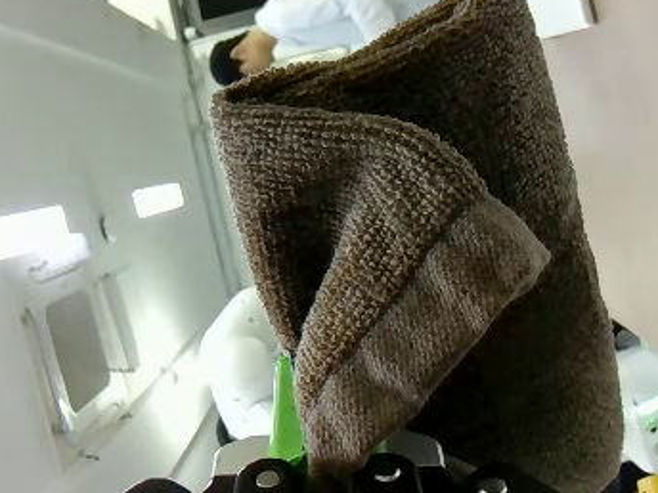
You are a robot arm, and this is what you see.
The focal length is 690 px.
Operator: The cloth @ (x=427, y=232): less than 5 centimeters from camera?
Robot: No.
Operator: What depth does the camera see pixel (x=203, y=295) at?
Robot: About 523.8 centimeters.
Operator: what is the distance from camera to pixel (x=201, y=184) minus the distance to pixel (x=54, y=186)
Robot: About 241.5 centimeters.
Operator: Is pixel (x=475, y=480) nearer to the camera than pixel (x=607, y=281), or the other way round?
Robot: Pixel (x=475, y=480).
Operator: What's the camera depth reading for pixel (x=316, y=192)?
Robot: About 11.9 centimeters.
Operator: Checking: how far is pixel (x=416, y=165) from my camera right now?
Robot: About 11.0 centimeters.
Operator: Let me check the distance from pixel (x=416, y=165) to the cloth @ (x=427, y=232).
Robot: About 1.1 centimeters.
